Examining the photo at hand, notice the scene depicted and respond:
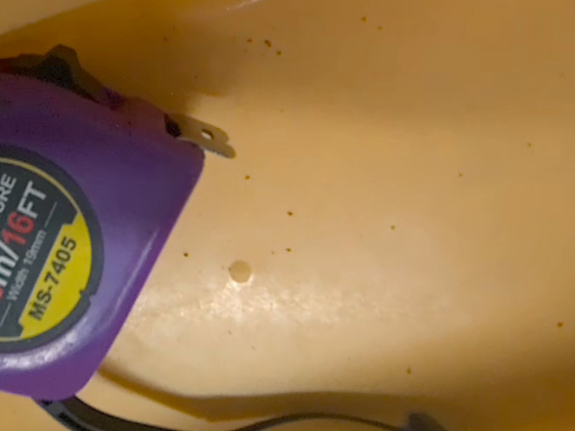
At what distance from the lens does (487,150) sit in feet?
0.539

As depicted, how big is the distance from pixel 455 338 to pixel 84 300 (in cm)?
10.4

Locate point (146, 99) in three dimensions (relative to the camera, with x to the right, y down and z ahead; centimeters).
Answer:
(-3.5, -2.7, 14.1)

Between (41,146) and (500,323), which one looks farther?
(500,323)

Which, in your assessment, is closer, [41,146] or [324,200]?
[41,146]

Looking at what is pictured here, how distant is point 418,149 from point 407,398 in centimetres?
6.7

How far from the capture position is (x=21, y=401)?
16.6cm

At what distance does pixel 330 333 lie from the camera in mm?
175

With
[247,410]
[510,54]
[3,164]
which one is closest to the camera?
[3,164]

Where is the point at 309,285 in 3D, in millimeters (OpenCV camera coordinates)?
(4, 17, 169)

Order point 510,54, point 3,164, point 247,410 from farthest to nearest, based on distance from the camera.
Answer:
point 247,410
point 510,54
point 3,164

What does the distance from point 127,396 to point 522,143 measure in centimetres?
12.1

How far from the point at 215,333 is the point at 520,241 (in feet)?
0.265

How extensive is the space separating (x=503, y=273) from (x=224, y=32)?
9.3 cm

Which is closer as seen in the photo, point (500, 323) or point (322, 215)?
point (322, 215)

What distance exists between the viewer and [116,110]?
12.2 centimetres

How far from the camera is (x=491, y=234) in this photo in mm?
173

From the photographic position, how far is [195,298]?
164 millimetres

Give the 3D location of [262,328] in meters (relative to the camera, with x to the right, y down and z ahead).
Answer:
(-0.009, 0.028, 0.171)

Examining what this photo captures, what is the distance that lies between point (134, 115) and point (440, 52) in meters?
0.076

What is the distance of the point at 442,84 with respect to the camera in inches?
6.14

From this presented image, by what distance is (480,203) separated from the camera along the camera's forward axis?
0.169 m

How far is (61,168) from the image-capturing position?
0.112 m
